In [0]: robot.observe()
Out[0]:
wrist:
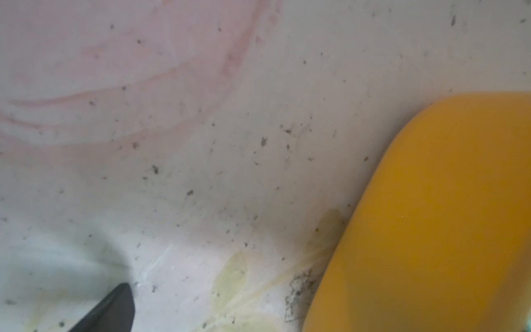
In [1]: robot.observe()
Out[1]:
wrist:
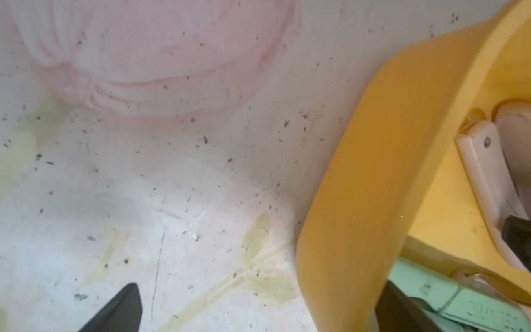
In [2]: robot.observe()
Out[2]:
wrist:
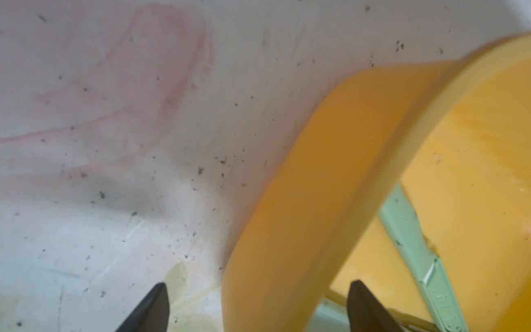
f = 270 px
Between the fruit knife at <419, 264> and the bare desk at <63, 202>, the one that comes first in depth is the bare desk.
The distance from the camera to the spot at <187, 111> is 10.7 cm.
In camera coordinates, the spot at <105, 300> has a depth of 12.2 cm.
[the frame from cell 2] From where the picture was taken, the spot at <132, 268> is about 12.1 cm away.
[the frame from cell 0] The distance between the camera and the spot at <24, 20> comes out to 7.1 cm.
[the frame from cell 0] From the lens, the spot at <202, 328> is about 11.6 cm away.
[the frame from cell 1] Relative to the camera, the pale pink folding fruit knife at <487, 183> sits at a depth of 15.1 cm.
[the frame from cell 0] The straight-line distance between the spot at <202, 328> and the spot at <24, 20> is 11.6 cm.
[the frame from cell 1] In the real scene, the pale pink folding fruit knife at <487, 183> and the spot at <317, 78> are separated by 10.9 cm, point to point.
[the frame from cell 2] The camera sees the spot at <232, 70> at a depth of 10.7 cm.
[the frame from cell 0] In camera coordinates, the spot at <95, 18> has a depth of 7.5 cm.
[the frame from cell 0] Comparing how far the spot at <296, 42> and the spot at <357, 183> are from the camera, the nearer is the spot at <296, 42>.
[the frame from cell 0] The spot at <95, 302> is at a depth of 10.0 cm.
